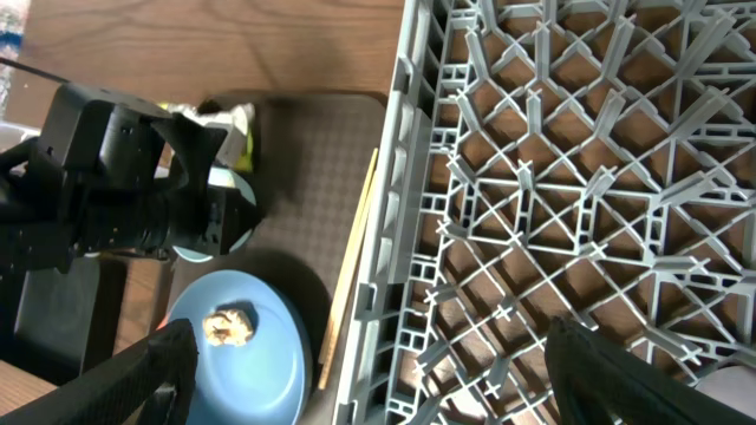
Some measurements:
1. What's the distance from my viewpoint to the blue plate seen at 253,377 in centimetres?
The blue plate seen at 253,377 sits about 44.5 centimeters away.
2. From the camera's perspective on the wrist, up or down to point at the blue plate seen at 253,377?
Head down to aim at the blue plate seen at 253,377.
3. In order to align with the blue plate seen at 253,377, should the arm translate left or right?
It's left for the blue plate seen at 253,377.
